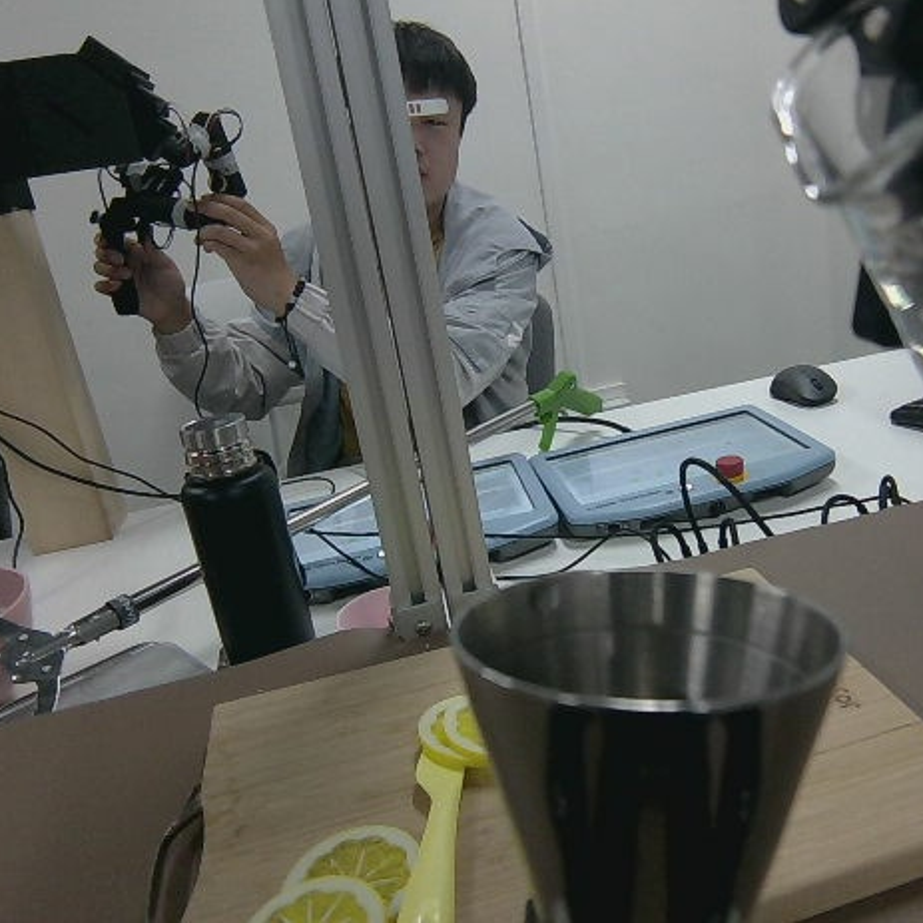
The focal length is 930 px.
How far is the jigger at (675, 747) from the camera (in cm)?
12.7
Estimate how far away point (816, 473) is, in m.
0.960
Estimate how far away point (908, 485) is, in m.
0.944
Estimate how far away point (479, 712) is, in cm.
13.4
